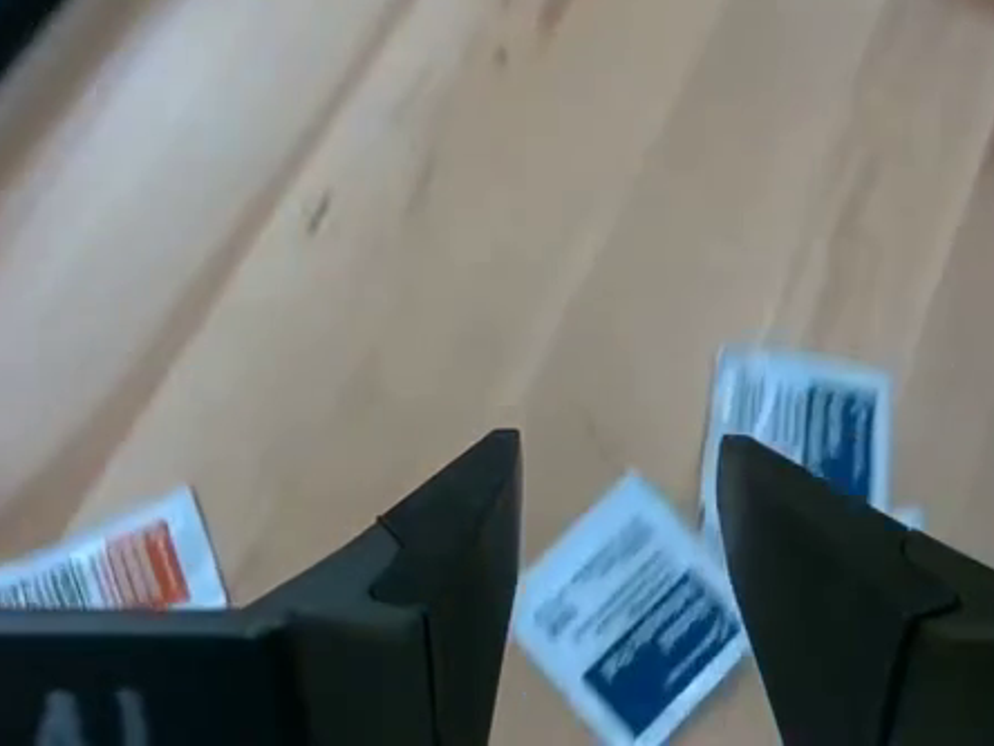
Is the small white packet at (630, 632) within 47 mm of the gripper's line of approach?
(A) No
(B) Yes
A
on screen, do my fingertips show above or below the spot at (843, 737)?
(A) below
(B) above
B
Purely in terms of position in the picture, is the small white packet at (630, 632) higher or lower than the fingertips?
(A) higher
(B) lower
B
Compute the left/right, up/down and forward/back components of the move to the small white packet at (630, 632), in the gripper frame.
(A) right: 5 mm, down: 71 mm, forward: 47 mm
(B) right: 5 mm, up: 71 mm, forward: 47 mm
A
